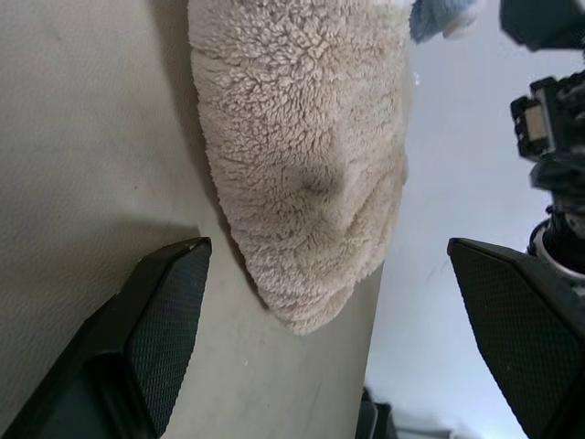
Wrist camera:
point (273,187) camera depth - 10.1 cm
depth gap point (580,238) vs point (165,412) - 22.6 cm
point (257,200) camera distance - 10.4 cm
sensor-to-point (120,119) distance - 8.2 cm
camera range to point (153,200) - 9.0 cm
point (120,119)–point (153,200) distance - 2.1 cm
